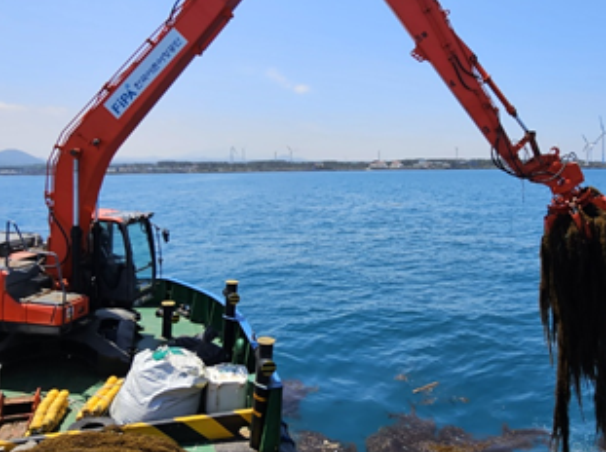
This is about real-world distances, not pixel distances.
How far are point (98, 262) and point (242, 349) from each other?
2.65 m

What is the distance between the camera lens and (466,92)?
742 cm

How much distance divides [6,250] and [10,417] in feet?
9.71

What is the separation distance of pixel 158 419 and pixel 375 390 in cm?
614

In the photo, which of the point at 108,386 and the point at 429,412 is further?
the point at 429,412

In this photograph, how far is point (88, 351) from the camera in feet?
29.3

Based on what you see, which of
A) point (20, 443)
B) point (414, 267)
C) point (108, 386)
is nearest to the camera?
point (20, 443)

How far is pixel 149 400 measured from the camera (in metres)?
6.37

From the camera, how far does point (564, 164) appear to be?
6470 mm

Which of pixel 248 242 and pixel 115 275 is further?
pixel 248 242

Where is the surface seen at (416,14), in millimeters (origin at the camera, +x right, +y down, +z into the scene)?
(1672, -3106, 7759)

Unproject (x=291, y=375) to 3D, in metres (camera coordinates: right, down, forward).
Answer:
(-0.18, 3.28, 12.76)

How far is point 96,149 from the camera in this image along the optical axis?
8.78 meters

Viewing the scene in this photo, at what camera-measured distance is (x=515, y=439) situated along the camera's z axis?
9.30 meters

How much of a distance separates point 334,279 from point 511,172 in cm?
1484

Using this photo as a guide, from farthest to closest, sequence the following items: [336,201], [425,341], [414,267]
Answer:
[336,201], [414,267], [425,341]

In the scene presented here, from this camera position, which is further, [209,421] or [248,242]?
[248,242]

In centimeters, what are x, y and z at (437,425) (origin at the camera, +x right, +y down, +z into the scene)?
(245, 354, 998)

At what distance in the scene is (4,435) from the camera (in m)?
6.82

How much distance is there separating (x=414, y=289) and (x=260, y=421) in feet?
45.7

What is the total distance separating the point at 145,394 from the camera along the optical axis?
21.0 feet

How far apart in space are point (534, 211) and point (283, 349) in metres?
42.8

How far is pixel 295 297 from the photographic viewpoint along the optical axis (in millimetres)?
19231
